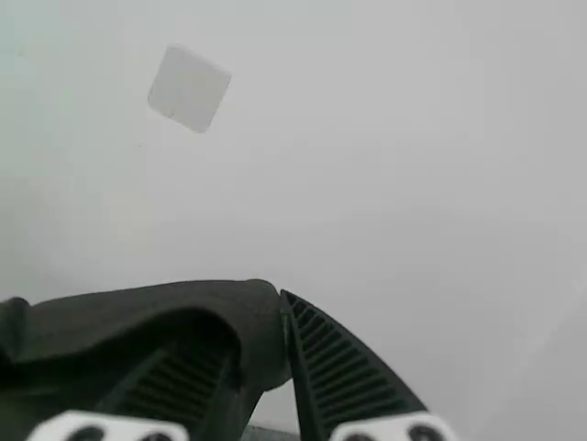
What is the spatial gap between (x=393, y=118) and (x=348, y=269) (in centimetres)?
16.9

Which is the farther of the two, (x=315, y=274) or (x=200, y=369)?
(x=315, y=274)

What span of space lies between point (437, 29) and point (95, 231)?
0.366 meters

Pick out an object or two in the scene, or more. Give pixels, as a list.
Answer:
- shirt (138, 322)

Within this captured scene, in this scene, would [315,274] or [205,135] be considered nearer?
[205,135]

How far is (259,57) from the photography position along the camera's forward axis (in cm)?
35.3

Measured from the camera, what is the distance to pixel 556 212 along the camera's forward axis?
0.446 metres

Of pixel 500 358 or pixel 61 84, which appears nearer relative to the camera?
pixel 61 84

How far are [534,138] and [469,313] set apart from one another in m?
0.217

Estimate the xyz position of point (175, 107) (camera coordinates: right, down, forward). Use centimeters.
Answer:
(-11.2, -9.9, 36.5)

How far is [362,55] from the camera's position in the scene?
1.183 ft

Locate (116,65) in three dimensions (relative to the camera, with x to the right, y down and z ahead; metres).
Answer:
(-0.154, -0.128, 0.344)

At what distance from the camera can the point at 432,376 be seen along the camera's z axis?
543mm

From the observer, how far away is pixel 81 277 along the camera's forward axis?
42.4 cm

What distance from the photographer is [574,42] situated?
368 millimetres

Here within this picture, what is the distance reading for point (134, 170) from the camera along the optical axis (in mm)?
385

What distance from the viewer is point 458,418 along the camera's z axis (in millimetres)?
587

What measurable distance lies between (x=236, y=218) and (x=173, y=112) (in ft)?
0.379
